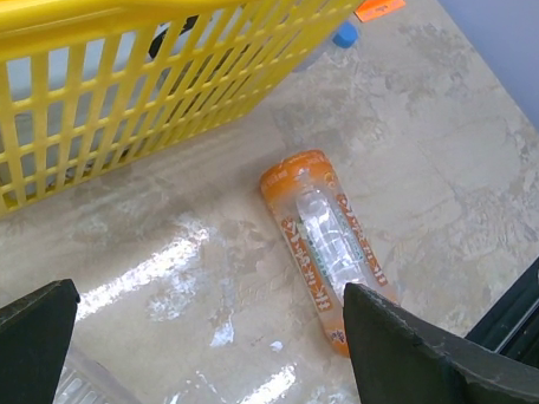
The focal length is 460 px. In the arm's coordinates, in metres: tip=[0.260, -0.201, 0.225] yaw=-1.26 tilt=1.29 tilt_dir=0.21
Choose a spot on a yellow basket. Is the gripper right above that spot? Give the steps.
Yellow basket: pixel (34, 83)
Spot straight below the gripper: (119, 368)
Gap right in the image ≈ -0.067 m
Gap up in the image ≈ 0.089 m
Image right, in the arm's axes = (cos(yaw), sin(yaw)) = (cos(-1.26), sin(-1.26)) = (0.306, -0.952)
Image up, in the arm's axes = (-sin(yaw), cos(yaw)) = (0.952, 0.306)
Move = gap right × image right + gap up × image up = -0.067 × (0.306, -0.952) + 0.089 × (0.952, 0.306) = (0.064, 0.091) m
Target = tip + move = (0.260, -0.201) + (0.064, 0.091) = (0.324, -0.110) m
Distance to move = √(0.064² + 0.091²) = 0.111 m
Lined up (within 0.02 m)? 0.111 ≥ 0.02, so no
